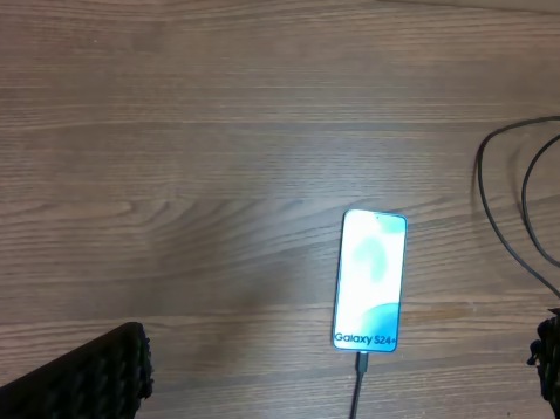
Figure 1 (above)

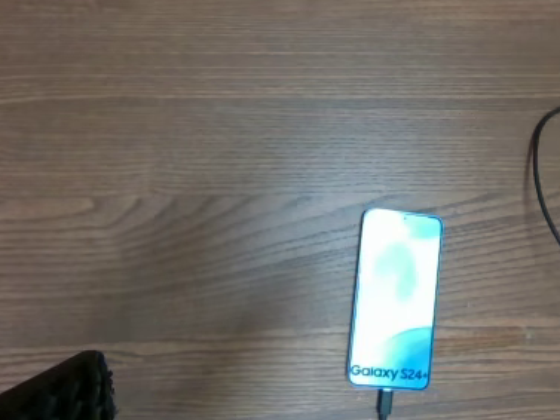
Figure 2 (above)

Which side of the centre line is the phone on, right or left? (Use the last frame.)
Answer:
right
